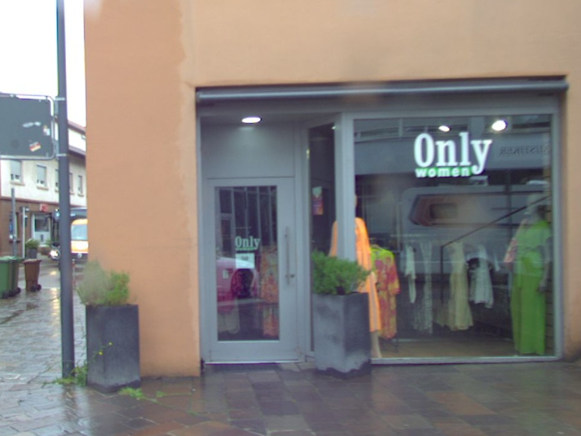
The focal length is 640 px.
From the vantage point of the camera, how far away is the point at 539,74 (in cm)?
721

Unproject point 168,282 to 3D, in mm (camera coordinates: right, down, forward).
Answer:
(-1244, 640, 6480)

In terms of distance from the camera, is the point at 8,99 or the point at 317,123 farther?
the point at 317,123

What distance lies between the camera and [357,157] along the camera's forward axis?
6963 mm

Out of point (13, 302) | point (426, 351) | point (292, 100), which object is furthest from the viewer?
point (13, 302)

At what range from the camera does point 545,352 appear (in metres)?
7.42

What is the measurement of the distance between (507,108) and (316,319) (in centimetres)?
288

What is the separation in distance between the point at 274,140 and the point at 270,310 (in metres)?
2.22

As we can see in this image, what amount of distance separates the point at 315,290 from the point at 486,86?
2.56 m

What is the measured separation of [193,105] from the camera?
656 centimetres

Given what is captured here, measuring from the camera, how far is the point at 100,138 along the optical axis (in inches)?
251

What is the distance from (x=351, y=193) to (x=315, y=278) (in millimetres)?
941

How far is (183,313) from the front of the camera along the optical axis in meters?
6.50

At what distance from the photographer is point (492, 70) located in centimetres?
709

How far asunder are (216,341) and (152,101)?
105 inches

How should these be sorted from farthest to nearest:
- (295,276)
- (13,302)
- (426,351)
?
(13,302), (426,351), (295,276)

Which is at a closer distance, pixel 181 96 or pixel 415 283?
pixel 181 96

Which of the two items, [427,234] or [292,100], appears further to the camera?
[427,234]

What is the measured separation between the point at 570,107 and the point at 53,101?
17.1ft

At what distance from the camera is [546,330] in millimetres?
7368

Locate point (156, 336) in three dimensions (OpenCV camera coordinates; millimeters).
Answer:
(-1348, 1173, 6392)

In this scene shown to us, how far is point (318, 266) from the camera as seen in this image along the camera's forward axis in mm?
6699

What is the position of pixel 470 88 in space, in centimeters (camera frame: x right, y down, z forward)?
(171, -124, 693)
